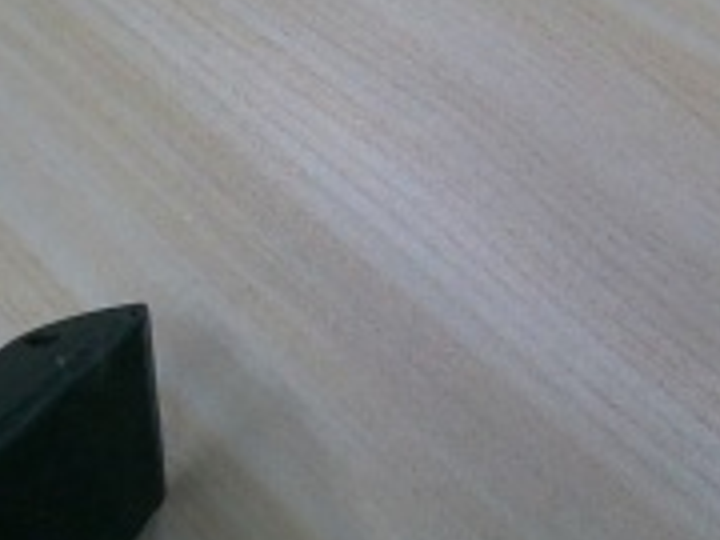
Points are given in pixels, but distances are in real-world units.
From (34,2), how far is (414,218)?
0.234 feet

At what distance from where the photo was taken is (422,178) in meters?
0.119

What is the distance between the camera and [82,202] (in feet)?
0.407

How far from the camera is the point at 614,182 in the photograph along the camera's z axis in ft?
0.376

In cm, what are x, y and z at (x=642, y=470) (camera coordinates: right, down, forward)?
(3.3, 2.3, 9.7)

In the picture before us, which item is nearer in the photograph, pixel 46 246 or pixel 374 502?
pixel 374 502

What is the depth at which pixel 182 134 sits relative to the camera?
127 mm

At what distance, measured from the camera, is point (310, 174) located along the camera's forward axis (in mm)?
121

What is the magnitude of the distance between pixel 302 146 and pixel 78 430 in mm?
61

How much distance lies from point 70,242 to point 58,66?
0.100ft

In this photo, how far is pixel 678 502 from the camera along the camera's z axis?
9.5 centimetres

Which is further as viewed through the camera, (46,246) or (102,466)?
(46,246)

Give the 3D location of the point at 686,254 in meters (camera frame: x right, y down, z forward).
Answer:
(0.042, -0.002, 0.108)

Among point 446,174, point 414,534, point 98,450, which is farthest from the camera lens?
point 446,174

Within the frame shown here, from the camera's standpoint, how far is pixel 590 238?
0.111 m

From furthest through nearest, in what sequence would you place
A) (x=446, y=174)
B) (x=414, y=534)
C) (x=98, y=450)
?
1. (x=446, y=174)
2. (x=414, y=534)
3. (x=98, y=450)

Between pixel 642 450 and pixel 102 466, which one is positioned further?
pixel 642 450

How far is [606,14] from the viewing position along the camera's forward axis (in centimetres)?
12.7

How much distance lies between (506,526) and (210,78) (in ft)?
0.250

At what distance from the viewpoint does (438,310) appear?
11.0 cm

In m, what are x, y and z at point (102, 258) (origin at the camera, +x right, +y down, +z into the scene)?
(-0.033, -0.002, 0.120)

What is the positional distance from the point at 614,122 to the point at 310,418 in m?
0.058
